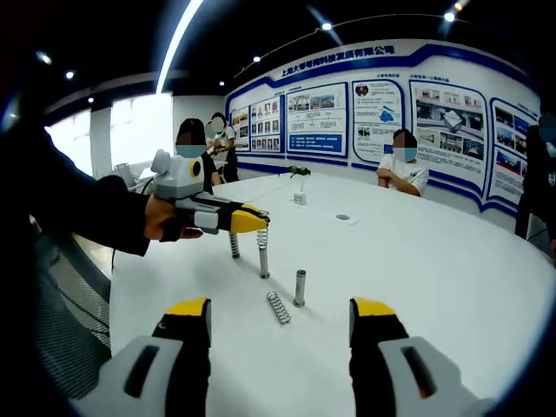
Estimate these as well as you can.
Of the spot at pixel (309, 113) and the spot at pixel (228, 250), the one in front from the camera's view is the spot at pixel (228, 250).
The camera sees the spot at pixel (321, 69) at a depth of 6 feet.
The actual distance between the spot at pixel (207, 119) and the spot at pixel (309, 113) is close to 10 feet.
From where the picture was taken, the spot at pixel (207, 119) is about 13 feet away.
